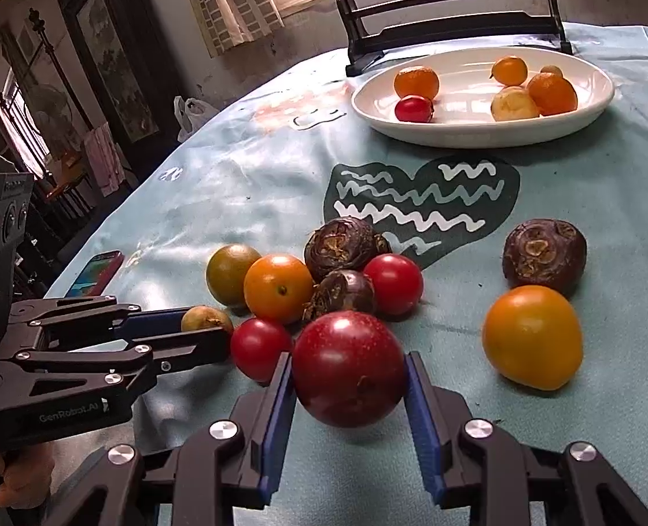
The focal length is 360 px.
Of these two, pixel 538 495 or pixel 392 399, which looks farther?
pixel 392 399

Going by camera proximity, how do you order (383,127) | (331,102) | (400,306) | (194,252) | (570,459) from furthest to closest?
(331,102)
(194,252)
(383,127)
(400,306)
(570,459)

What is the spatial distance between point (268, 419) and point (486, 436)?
5.3 cm

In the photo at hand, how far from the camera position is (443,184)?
0.231 metres

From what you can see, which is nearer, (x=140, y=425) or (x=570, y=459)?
(x=570, y=459)

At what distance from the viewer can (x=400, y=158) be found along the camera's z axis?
0.270 metres

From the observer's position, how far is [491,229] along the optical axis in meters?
0.189

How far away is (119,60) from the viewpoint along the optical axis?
1315mm

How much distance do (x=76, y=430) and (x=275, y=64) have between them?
4.897 ft

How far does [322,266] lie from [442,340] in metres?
0.074

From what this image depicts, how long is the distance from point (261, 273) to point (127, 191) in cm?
204.3

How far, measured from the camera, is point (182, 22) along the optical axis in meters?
1.275

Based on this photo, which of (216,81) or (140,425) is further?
(216,81)

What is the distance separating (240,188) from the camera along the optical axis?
347 mm

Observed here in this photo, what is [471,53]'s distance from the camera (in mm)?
357

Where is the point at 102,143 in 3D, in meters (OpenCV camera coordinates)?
(-1.260, -0.677, 1.648)

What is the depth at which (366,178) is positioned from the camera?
271 millimetres

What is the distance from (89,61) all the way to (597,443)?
2.219 metres

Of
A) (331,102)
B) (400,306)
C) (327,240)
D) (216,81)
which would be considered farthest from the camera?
(216,81)

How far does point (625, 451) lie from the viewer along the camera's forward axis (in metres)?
0.079

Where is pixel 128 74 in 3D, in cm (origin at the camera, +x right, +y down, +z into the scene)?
(-96.9, -91.1, 136.4)

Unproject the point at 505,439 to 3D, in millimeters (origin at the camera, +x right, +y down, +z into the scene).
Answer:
(41, 40, 66)
